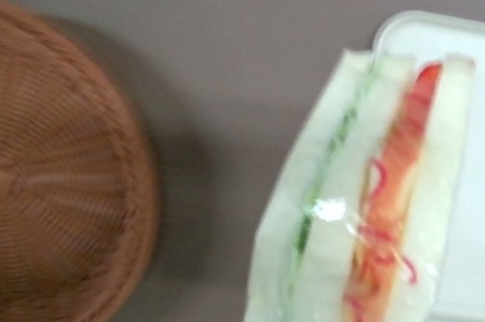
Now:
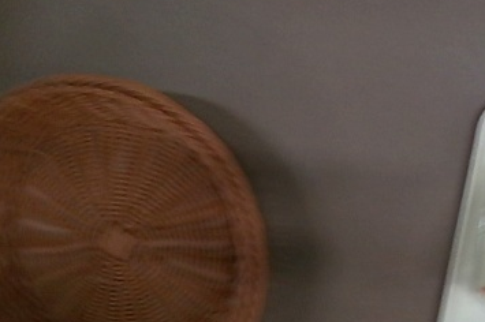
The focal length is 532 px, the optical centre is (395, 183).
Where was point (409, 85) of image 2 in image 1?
[301, 6]
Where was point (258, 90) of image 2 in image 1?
[140, 12]
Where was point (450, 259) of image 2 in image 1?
hidden
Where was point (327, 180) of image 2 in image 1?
[219, 108]
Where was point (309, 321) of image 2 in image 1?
[208, 256]
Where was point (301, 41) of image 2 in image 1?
out of view
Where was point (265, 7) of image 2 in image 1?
out of view
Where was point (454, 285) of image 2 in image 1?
hidden
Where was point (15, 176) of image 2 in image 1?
out of view
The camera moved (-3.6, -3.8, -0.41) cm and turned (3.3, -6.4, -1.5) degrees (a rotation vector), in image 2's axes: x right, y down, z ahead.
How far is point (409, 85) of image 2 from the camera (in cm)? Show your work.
In image 1: (301, 6)
Lens distortion: small
Without the rotation = (301, 6) rotated by (-3.3, 6.4, 1.5) degrees = (367, 40)
Disparity in y = 40 - 85 = -45 px
Pixels from centre = 40 - 183 = -143 px
Depth = (focal length * move down - pixels from centre * move ahead) / disparity = (532 * (-3.8) - (-143) * (-0.41)) / (-45) = (-2021.6 - 58.63) / (-45) = -2080.23 / (-45) = 46.2 cm
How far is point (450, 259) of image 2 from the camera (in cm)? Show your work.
In image 1: hidden, so can't triangulate
Estimated depth: about 47.0 cm
